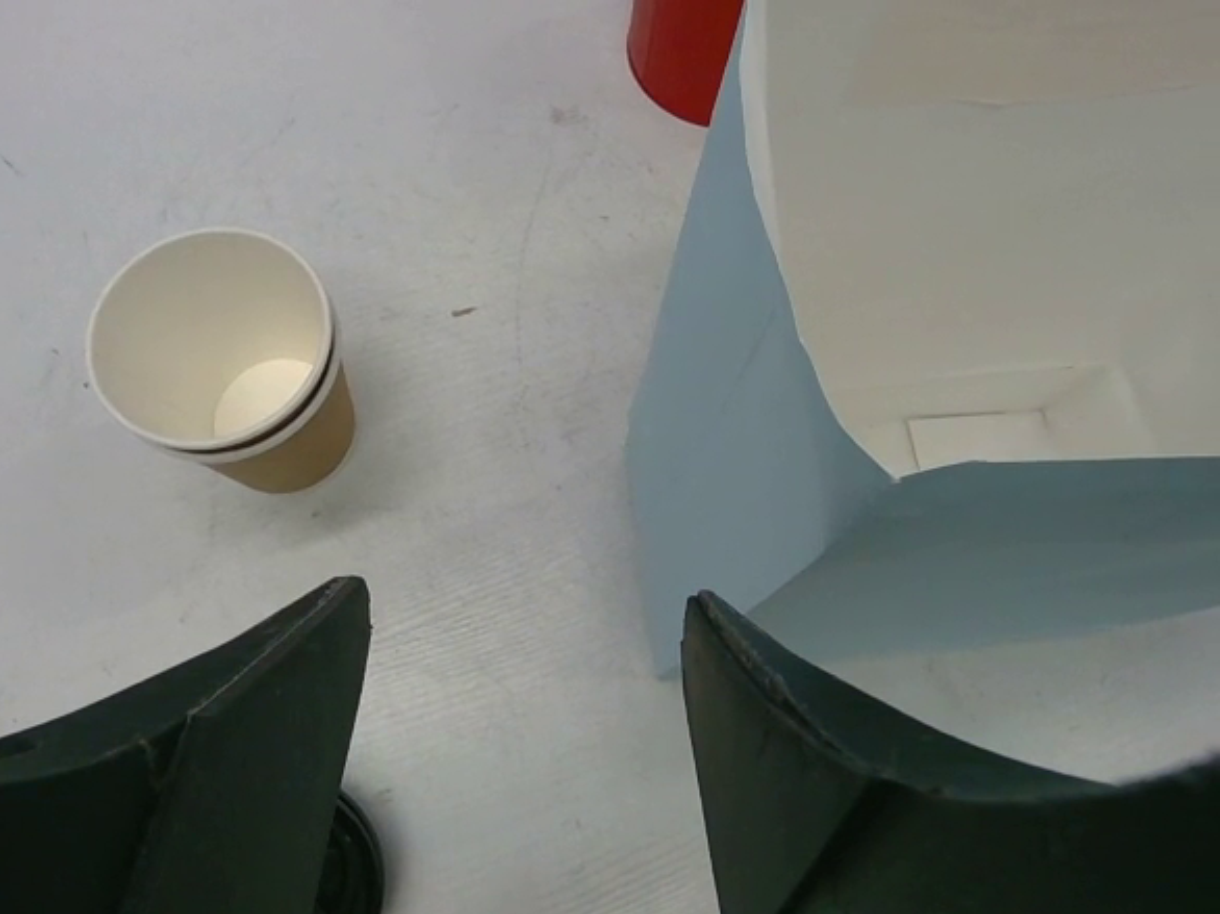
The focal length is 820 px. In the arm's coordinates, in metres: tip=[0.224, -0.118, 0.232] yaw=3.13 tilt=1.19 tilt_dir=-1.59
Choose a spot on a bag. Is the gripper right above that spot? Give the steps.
Bag: at (925, 438)
Going straight down, the gripper lands at: (531, 696)
Gap right in the picture ~ 0.189 m
Gap up in the picture ~ 0.124 m
Picture right, in the arm's axes = (cos(yaw), sin(yaw)) = (cos(3.13), sin(3.13)) = (-1.000, 0.012)
Picture up, in the arm's axes = (-sin(yaw), cos(yaw)) = (-0.012, -1.000)
Move = gap right * picture right + gap up * picture up = 0.189 * (-1.000, 0.012) + 0.124 * (-0.012, -1.000) = (-0.190, -0.122) m
Goal = tip + move = (0.224, -0.118) + (-0.190, -0.122) = (0.034, -0.240) m
Length of the move = sqrt((-0.190)**2 + (-0.122)**2) = 0.226 m
Lined up (within 0.02 m)? 0.226 >= 0.02, so no
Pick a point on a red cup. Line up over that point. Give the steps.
Red cup: at (681, 40)
Going straight down, the gripper lands at: (531, 696)
Gap right in the picture ~ 0.068 m
Gap up in the picture ~ 0.311 m
Picture right, in the arm's axes = (cos(yaw), sin(yaw)) = (cos(3.13), sin(3.13)) = (-1.000, 0.012)
Picture up, in the arm's axes = (-sin(yaw), cos(yaw)) = (-0.012, -1.000)
Move = gap right * picture right + gap up * picture up = 0.068 * (-1.000, 0.012) + 0.311 * (-0.012, -1.000) = (-0.072, -0.310) m
Goal = tip + move = (0.224, -0.118) + (-0.072, -0.310) = (0.152, -0.428) m
Length of the move = sqrt((-0.072)**2 + (-0.310)**2) = 0.318 m
Lined up before moving (within 0.02 m)? 0.318 >= 0.02, so no
